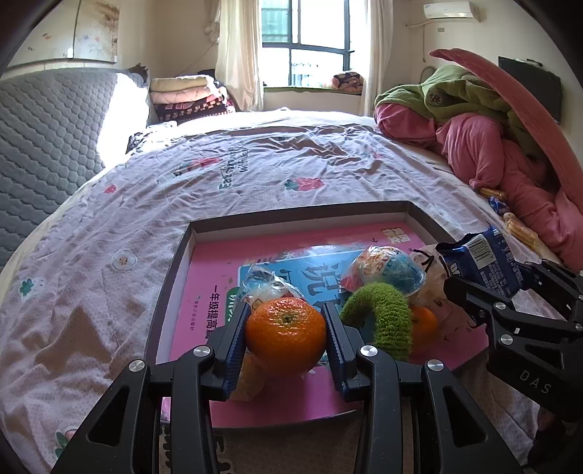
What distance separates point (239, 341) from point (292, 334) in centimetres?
2.4

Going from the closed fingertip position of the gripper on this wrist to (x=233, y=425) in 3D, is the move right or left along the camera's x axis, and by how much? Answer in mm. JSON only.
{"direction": "left", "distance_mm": 36}

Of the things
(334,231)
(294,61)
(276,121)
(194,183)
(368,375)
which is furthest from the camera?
(294,61)

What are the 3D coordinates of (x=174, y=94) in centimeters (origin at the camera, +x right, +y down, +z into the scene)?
(-85.6, -116.9, 123.2)

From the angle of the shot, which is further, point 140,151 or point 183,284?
point 140,151

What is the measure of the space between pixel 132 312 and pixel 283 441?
18.0 cm

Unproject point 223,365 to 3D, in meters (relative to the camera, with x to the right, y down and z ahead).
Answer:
(-0.023, 0.042, 0.072)

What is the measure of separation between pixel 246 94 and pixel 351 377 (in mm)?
2584

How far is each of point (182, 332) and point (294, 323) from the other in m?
0.125

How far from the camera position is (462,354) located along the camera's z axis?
0.131m

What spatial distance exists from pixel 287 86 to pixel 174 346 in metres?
2.858

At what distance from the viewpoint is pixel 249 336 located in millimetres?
95

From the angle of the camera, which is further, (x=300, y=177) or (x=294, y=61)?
(x=294, y=61)

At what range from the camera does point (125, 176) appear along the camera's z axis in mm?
457

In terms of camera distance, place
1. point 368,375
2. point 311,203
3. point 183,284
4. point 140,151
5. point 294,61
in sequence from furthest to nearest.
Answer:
point 294,61
point 140,151
point 311,203
point 183,284
point 368,375

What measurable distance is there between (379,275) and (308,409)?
0.106 meters

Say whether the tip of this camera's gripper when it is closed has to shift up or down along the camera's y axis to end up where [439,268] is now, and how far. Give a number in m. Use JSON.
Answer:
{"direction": "up", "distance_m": 0.020}

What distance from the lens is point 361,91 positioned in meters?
2.266

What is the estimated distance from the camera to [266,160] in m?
0.480

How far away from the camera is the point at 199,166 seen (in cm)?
46.3

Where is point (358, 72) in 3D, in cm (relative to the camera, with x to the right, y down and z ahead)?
(96.0, -241.5, 224.8)

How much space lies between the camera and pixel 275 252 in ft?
0.819

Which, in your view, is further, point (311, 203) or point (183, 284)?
point (311, 203)

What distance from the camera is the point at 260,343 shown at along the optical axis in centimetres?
9.0

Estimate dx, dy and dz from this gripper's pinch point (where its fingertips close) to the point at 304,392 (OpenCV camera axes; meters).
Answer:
(0.011, 0.062, 0.000)

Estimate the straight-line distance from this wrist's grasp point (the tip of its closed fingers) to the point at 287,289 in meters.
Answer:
0.012

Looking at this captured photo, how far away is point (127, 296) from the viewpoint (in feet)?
0.634
